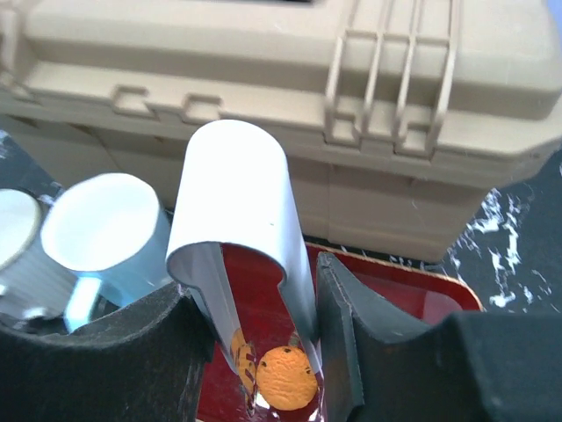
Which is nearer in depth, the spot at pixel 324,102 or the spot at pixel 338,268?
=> The spot at pixel 338,268
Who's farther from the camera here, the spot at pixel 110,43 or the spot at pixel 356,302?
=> The spot at pixel 110,43
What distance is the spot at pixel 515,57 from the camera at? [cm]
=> 18.0 centimeters
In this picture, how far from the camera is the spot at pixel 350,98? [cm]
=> 20.6 centimeters
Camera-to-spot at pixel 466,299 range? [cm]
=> 31.8 centimeters
